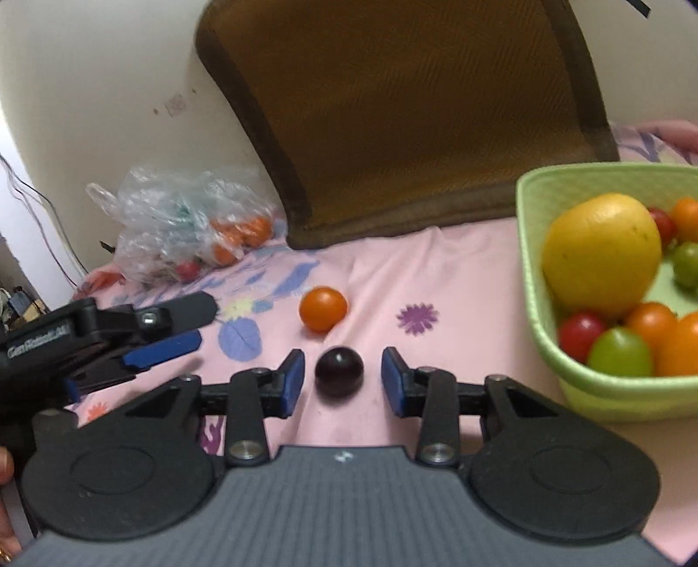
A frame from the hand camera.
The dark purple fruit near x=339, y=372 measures 24 millimeters across.
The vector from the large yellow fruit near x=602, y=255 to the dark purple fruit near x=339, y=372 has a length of 133 millimeters.
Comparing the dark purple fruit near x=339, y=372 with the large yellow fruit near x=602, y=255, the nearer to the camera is the large yellow fruit.
